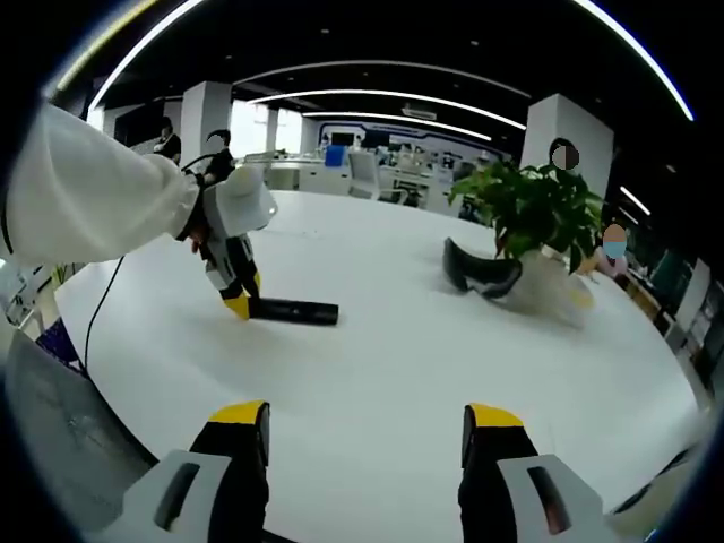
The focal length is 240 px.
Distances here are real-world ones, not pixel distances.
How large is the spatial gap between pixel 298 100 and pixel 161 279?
19.714 ft

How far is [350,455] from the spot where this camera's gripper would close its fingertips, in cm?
11.6

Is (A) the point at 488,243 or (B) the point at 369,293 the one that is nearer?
(B) the point at 369,293

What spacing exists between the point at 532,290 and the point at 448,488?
1.374 ft

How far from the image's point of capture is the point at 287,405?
0.222 m

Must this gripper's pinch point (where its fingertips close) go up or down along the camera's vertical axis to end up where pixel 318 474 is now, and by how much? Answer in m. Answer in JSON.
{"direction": "down", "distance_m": 0.107}

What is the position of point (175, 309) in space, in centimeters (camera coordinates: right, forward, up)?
(-31.6, 30.9, -3.0)

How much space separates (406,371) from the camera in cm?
28.1

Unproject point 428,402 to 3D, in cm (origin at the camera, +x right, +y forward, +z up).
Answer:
(7.2, 24.4, -12.6)

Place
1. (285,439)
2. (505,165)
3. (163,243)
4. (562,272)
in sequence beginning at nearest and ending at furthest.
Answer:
(285,439), (562,272), (505,165), (163,243)

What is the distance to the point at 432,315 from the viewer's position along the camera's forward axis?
0.385m

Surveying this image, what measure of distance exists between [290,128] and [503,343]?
252.64 inches

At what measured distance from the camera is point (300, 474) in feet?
0.527

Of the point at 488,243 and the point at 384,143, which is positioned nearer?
the point at 488,243

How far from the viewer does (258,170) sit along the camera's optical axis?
212mm

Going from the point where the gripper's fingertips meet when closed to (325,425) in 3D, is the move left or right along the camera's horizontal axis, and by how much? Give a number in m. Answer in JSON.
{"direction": "left", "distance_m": 0.050}

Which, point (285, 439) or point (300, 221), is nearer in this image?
point (285, 439)

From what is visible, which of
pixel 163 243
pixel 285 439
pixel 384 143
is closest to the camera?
pixel 285 439

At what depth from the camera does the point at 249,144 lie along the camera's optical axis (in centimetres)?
402.5

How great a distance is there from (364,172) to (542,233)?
1956mm

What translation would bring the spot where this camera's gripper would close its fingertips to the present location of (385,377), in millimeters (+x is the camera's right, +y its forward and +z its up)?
(13, 143, -46)

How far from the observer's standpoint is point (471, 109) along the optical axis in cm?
332.8

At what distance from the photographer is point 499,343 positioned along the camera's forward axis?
33.8cm

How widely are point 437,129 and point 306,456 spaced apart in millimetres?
6117

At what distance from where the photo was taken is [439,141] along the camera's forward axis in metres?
4.560

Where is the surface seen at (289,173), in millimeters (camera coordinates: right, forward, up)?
(-907, 2522, 1420)

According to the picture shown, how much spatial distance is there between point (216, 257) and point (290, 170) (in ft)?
9.095
